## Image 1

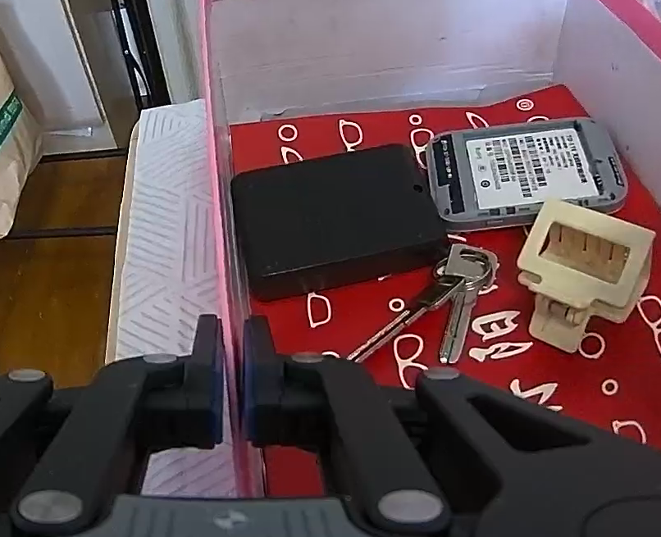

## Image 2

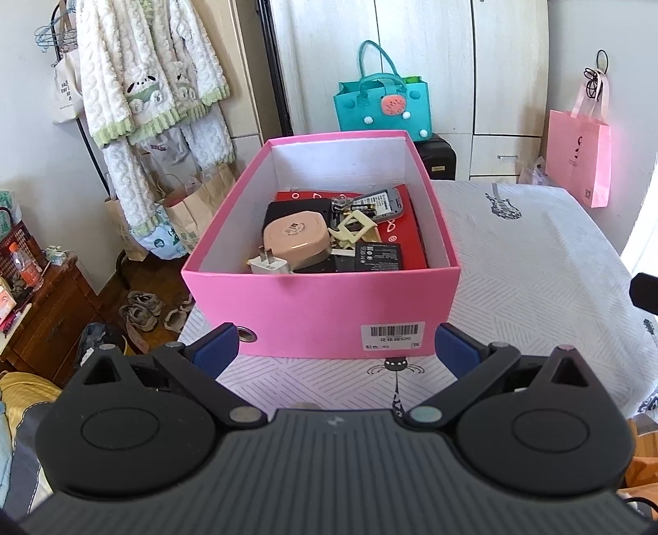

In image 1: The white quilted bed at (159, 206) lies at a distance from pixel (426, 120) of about 0.15 meters.
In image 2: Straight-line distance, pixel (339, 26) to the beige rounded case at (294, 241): 0.96 meters.
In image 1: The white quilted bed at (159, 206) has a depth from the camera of 0.31 meters.
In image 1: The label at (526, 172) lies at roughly 0.29 meters from the camera.
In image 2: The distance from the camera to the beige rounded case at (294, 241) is 0.33 meters.
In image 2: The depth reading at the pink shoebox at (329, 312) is 0.23 meters.
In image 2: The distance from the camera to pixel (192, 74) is 0.92 meters.
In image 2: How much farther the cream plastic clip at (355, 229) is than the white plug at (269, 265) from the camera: 0.06 meters.
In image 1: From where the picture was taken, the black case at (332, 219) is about 0.28 meters away.
